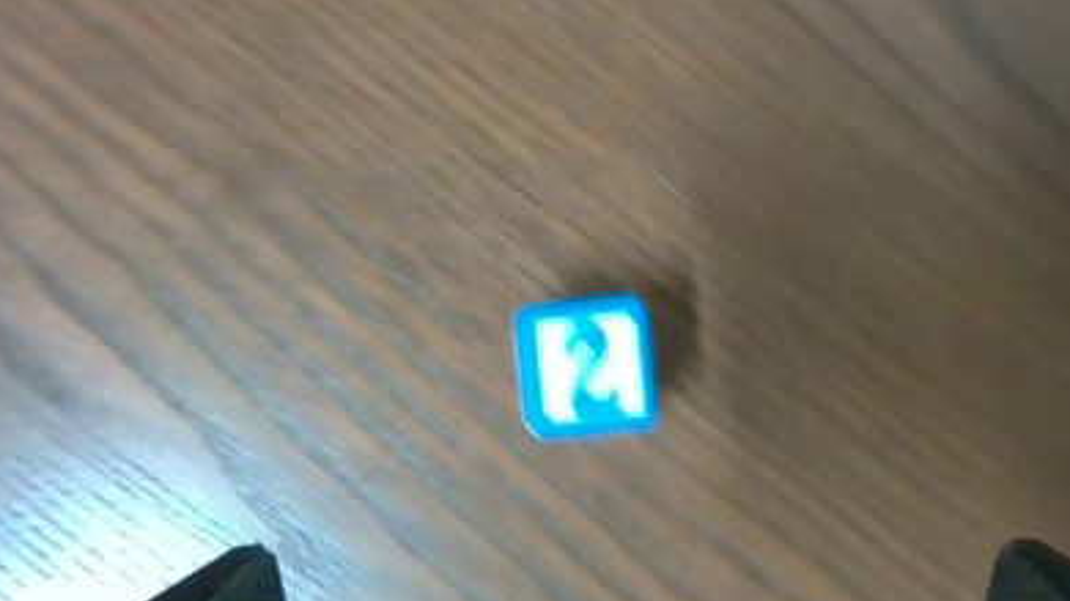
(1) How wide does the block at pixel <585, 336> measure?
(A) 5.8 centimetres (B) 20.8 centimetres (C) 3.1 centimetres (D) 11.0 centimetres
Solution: C
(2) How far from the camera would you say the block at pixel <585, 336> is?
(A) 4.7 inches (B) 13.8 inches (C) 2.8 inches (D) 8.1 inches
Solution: D
